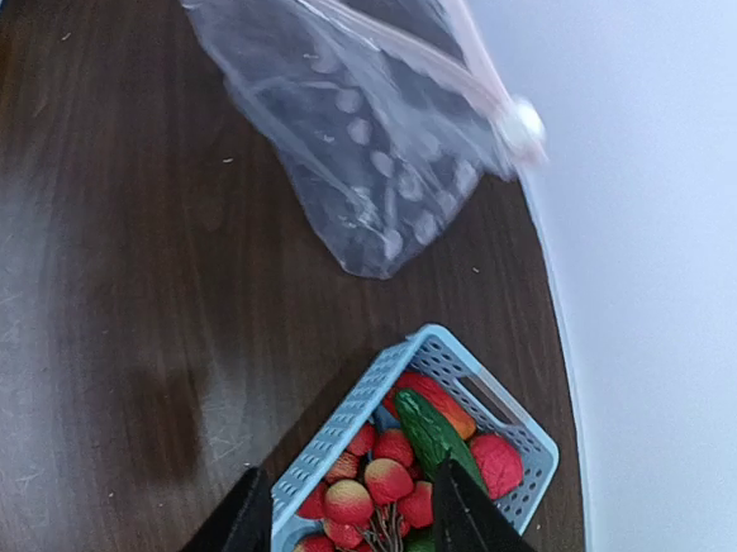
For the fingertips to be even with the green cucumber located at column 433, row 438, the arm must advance 0.175 metres.
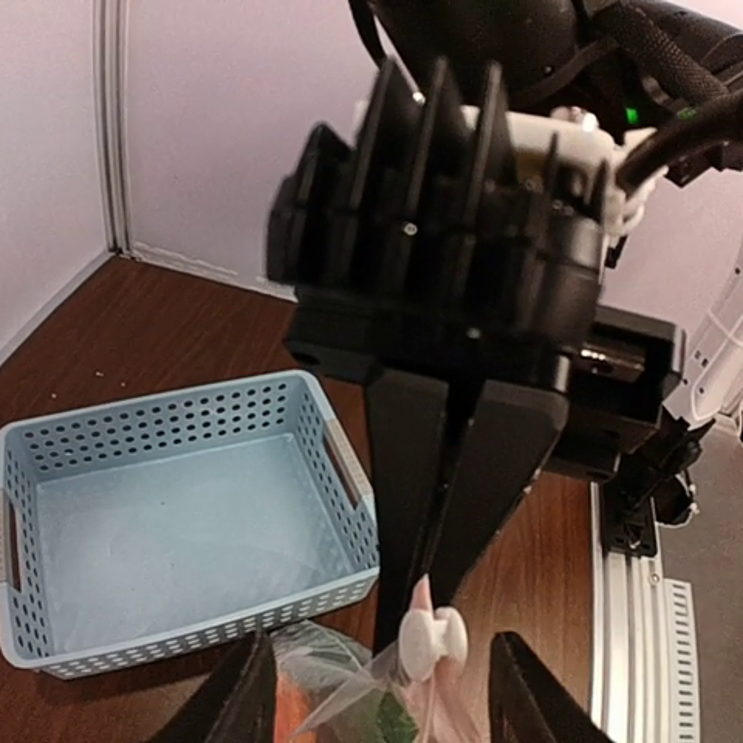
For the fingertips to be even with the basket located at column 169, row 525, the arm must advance 0.273 metres.
